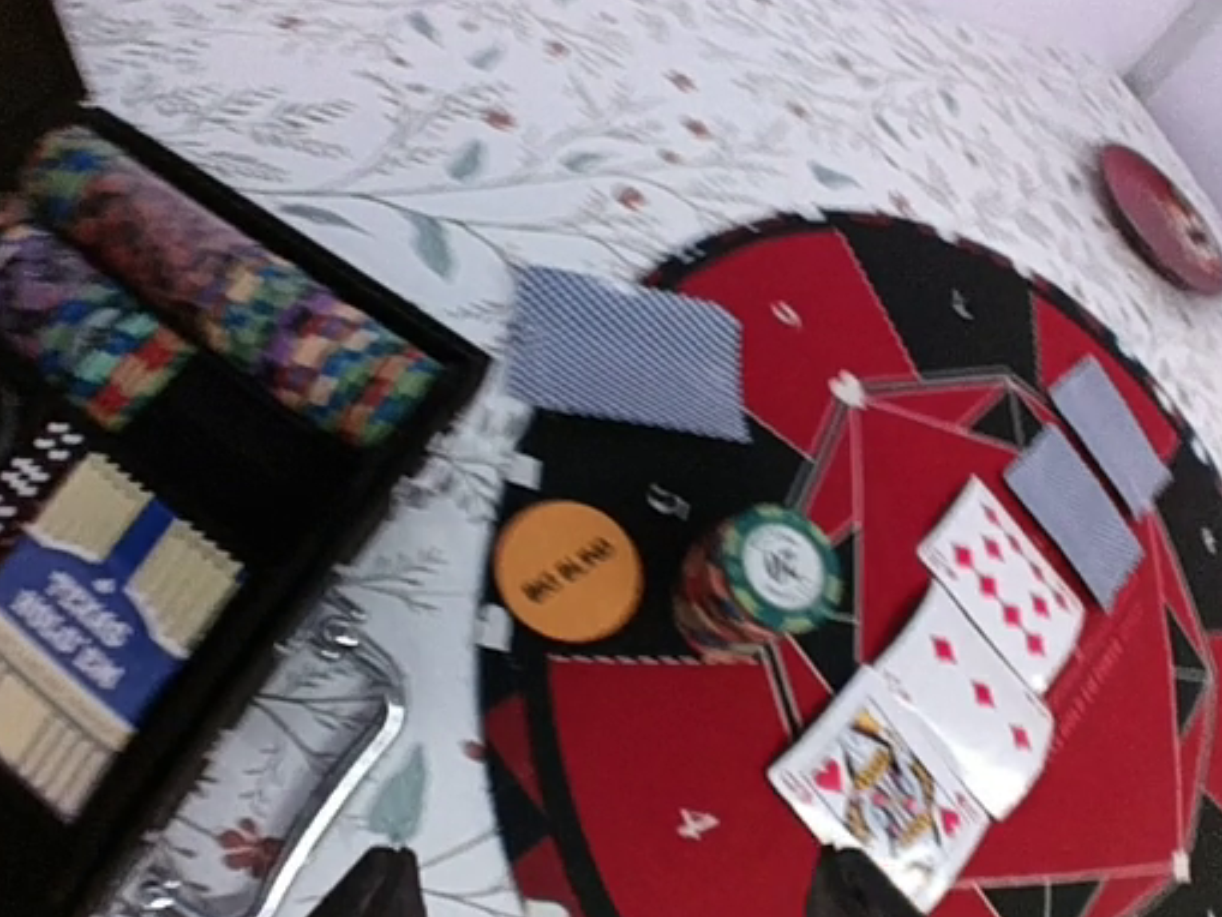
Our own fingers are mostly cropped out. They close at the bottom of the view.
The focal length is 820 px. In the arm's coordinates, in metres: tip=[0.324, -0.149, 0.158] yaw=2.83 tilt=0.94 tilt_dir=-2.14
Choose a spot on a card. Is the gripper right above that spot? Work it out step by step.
Card: at (980, 553)
Where the gripper would land: (453, 857)
Offset right in the picture ~ 0.212 m
Offset up in the picture ~ 0.117 m
Picture right, in the arm's axes = (cos(yaw), sin(yaw)) = (cos(2.83), sin(2.83)) = (-0.952, 0.307)
Picture up, in the arm's axes = (-sin(yaw), cos(yaw)) = (-0.307, -0.952)
Move = offset right * picture right + offset up * picture up = 0.212 * (-0.952, 0.307) + 0.117 * (-0.307, -0.952) = (-0.238, -0.046) m
Goal = tip + move = (0.324, -0.149) + (-0.238, -0.046) = (0.086, -0.195) m
Length of the move = sqrt((-0.238)**2 + (-0.046)**2) = 0.242 m
Lined up (within 0.02 m)? 0.242 >= 0.02, so no
